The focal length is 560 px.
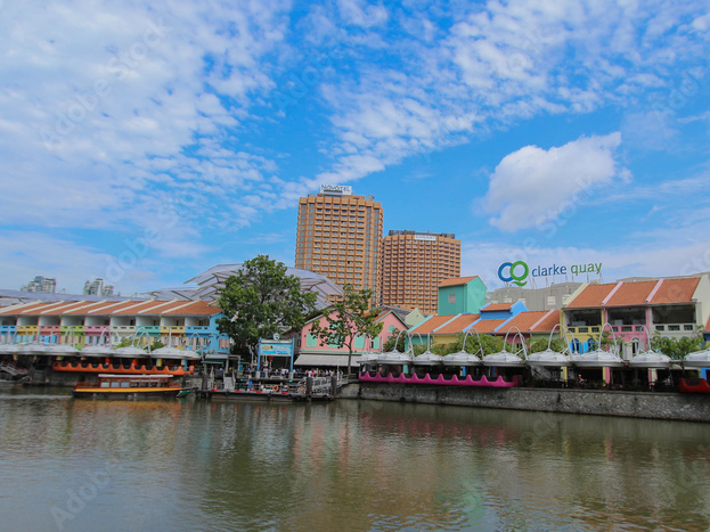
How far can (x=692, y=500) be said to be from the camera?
46.5ft

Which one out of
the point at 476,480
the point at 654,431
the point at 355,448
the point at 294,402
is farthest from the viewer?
the point at 294,402

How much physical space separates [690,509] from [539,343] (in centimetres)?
2786

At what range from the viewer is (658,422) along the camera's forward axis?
1208 inches

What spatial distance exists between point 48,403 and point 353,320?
931 inches

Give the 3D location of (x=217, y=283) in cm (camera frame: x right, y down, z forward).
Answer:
(-1529, 205, 6476)

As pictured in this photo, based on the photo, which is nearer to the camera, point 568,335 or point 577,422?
point 577,422

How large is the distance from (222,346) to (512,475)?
137 feet

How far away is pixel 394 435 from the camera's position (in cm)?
2671

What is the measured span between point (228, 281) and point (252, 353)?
6.77 meters

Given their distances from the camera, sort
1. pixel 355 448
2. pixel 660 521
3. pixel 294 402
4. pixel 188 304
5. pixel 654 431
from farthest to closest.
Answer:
1. pixel 188 304
2. pixel 294 402
3. pixel 654 431
4. pixel 355 448
5. pixel 660 521

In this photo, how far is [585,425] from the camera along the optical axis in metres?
29.8

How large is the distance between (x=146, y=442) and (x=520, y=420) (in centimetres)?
2059

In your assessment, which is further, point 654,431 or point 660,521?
point 654,431

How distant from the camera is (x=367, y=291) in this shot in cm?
4978

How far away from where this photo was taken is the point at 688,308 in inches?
1506

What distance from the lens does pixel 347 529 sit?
1217cm

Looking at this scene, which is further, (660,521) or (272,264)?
(272,264)

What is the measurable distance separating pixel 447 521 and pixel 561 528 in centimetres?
256

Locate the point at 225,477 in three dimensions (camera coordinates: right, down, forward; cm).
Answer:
(-385, 640, 1715)

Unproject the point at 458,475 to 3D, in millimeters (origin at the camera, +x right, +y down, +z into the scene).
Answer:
(3325, 6698, 17481)

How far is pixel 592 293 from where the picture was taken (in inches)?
1702

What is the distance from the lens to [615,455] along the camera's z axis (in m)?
20.9
